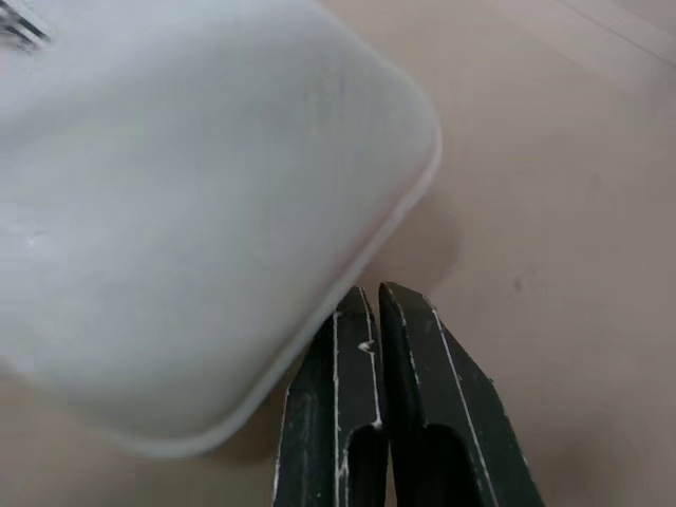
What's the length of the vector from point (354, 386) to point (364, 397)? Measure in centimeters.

The distance of point (354, 386) from point (364, 397) is about 0.2 centimetres.

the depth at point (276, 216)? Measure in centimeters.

Point (276, 216) has a depth from the camera of 7.9 centimetres.

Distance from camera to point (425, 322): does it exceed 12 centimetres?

No

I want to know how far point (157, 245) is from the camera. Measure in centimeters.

From where the picture was taken, point (157, 245) is about 7.6 centimetres away.

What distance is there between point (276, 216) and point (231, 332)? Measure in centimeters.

A straight line from point (276, 216) to point (231, 332) would be 2.3 centimetres long.

